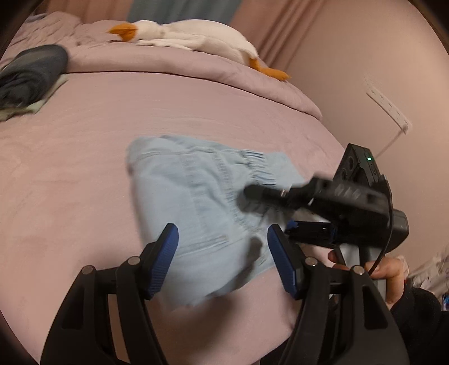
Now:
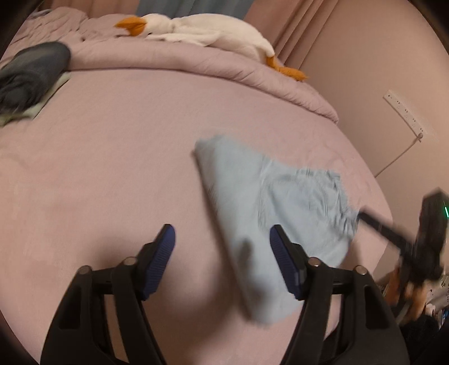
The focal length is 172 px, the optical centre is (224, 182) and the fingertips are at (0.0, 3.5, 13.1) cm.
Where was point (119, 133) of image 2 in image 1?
[115, 124]
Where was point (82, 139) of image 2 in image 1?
[82, 129]
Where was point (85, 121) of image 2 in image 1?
[85, 115]
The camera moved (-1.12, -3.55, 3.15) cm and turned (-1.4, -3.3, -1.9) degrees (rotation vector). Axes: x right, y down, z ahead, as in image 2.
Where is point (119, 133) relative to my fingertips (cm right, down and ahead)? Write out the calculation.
Same point in image 1: (115, 124)
Lens distortion: too large to triangulate
Depth ≈ 20.9 cm
Right of the camera ≈ -15.3 cm
Down from the camera ≈ -7.2 cm
From the fingertips = (right, down, depth) − fingertips = (-15.3, -7.2, 20.9) − (0.0, 3.5, 13.1) = (-15.3, -10.7, 7.8) cm
Between the fingers? no
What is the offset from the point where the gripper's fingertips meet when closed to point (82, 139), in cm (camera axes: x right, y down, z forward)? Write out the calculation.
Same point in image 1: (82, 129)
Lens distortion: too large to triangulate
Depth ≈ 17.5 cm
Right of the camera ≈ -20.2 cm
Down from the camera ≈ -6.1 cm
From the fingertips = (right, down, depth) − fingertips = (-20.2, -6.1, 17.5) − (0.0, 3.5, 13.1) = (-20.2, -9.6, 4.4) cm
Between the fingers? no
